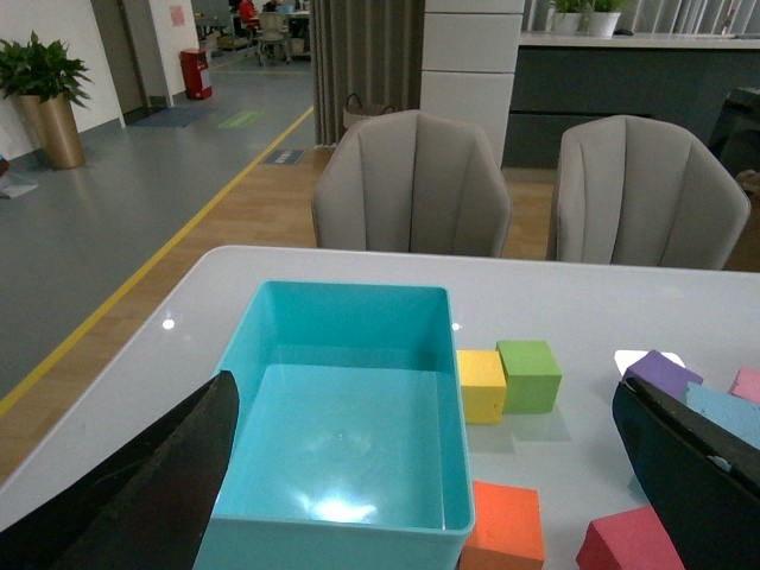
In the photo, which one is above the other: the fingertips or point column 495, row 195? Point column 495, row 195 appears above the fingertips in the photo.
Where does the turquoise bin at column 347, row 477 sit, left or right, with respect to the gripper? Left, judging by the image.
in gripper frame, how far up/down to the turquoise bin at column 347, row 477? You'd move 13.2 in down.
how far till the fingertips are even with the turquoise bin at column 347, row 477 About 9.6 in along the axis.
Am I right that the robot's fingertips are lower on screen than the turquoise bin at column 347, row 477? No.
